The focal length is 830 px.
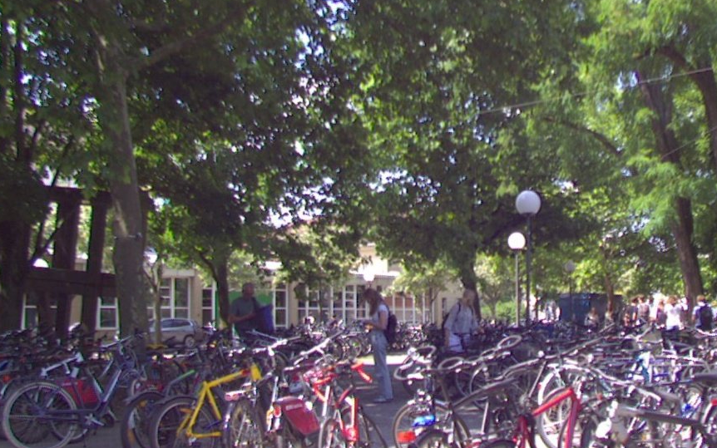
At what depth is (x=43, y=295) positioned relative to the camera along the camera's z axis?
20.4 meters

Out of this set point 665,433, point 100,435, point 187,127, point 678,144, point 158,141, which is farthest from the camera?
point 678,144

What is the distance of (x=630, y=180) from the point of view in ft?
101

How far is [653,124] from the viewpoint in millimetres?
28042

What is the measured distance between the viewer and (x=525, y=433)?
9.22 metres

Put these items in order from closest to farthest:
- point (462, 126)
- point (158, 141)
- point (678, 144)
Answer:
point (462, 126) < point (158, 141) < point (678, 144)

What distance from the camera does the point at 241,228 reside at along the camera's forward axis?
19.2 meters

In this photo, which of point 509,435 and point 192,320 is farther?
point 192,320

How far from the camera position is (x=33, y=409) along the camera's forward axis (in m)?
9.21

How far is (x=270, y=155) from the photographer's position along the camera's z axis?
20303 mm

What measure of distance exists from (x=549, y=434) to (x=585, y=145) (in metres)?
21.0

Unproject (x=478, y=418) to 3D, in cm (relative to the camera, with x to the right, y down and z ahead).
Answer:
(161, 252, 1080)

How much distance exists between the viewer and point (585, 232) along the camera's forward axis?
118 feet

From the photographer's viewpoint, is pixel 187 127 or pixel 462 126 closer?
pixel 462 126

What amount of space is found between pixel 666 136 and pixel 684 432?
2527 cm

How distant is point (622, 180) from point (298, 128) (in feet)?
45.9

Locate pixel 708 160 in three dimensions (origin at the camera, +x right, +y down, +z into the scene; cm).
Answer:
(1143, -203, 2634)

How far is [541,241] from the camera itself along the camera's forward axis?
1530 inches

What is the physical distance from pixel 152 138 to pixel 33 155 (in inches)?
175

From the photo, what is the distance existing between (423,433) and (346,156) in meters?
9.83

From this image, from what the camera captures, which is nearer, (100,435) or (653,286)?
(100,435)

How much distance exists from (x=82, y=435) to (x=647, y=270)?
4502 cm

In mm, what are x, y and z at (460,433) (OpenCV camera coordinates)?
(1183, 2333, 9299)
